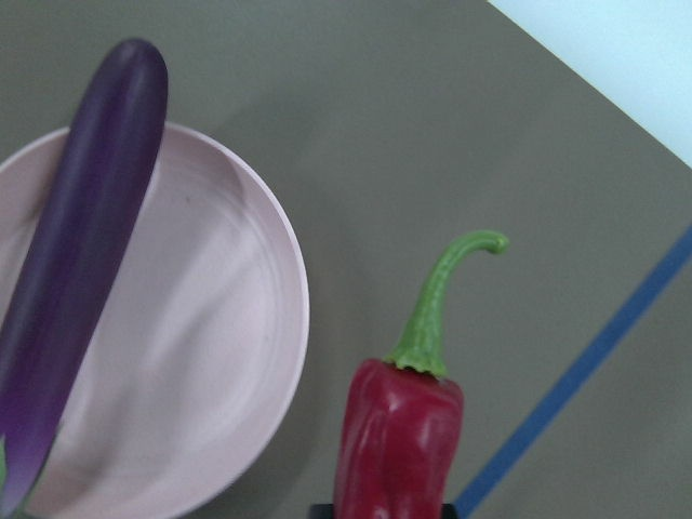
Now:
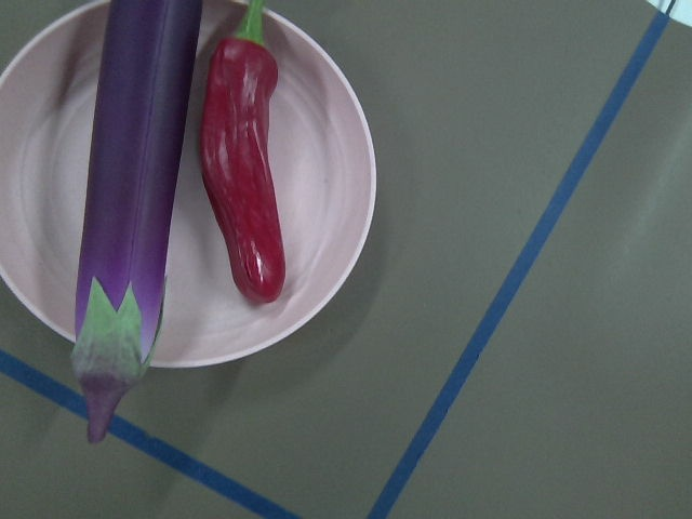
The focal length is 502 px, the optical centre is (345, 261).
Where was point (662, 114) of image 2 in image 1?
out of view
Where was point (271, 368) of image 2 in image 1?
out of view
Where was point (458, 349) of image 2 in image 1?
out of view
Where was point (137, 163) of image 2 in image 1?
[42, 309]
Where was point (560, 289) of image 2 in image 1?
out of view
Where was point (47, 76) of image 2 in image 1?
[24, 194]
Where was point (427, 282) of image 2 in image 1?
hidden
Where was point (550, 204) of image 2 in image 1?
[526, 415]
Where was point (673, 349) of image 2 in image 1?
out of view
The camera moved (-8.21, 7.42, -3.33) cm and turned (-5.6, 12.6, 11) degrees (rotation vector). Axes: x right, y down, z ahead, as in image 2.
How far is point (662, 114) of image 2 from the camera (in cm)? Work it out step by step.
In image 1: out of view, so can't triangulate
Depth by eye ≈ 32.4 cm
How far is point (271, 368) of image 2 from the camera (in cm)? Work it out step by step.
In image 1: out of view, so can't triangulate
Depth by eye ≈ 28.3 cm
